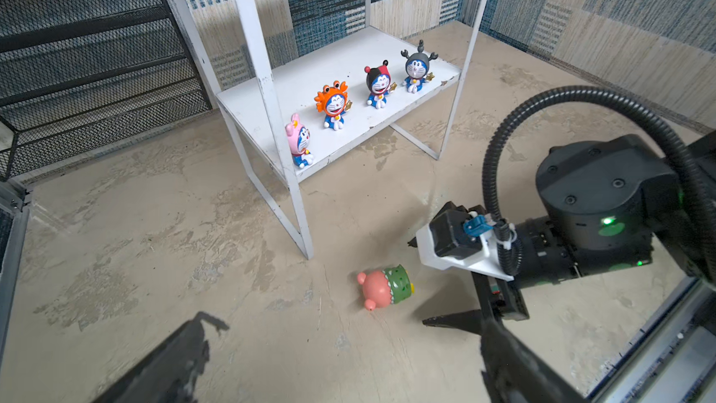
What is the projected distance from the fingertips to the small figures at (333,105) along the approach direction (m)?
Around 0.246 meters.
Does the direction the gripper faces take it within 0.043 meters of the small figures at (333,105)?
Yes.
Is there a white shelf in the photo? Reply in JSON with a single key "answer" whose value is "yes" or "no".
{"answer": "yes"}
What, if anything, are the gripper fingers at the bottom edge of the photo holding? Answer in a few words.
Nothing
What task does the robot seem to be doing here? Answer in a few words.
Picking up a toy from the floor
